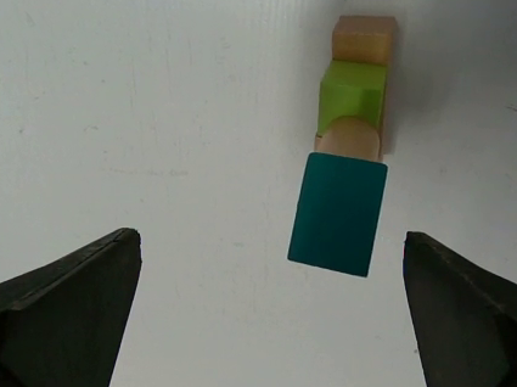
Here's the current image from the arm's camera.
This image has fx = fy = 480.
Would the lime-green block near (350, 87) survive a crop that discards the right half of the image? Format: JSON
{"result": "no"}
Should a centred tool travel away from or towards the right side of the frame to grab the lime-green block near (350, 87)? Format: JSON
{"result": "towards"}
